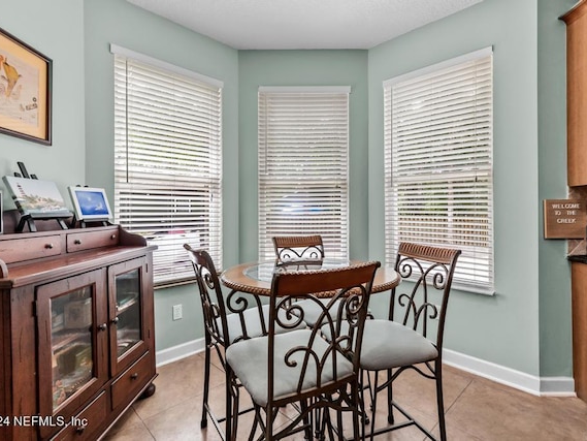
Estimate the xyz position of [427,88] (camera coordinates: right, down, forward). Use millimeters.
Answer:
(1140, -1120, 2740)

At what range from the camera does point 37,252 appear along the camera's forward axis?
4.96 feet

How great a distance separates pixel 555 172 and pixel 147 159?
2970mm

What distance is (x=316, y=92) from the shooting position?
3.12 m

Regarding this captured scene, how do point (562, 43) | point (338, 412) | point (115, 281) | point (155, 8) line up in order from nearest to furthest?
point (338, 412) → point (115, 281) → point (562, 43) → point (155, 8)

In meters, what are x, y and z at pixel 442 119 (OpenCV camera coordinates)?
(1.23, -0.83, 2.66)

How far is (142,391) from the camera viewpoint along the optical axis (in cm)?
204

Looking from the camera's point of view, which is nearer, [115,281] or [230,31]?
[115,281]

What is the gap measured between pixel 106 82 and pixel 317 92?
1.76m

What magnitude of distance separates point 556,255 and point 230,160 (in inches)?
106

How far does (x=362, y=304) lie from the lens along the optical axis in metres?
1.26

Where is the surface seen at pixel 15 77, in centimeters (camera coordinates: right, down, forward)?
(-151, -77, 180)

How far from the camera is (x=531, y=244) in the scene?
2222mm

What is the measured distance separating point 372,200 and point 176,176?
1791mm

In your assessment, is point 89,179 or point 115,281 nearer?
point 115,281

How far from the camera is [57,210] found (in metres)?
1.79

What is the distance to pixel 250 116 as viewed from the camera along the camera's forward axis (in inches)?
125

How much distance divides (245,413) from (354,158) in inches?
90.7

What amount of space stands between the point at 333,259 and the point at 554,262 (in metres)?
1.50

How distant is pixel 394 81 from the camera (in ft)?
9.61

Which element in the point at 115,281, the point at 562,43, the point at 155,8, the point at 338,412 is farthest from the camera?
the point at 155,8

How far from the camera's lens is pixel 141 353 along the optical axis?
2.03 meters

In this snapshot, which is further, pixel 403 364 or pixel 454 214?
pixel 454 214
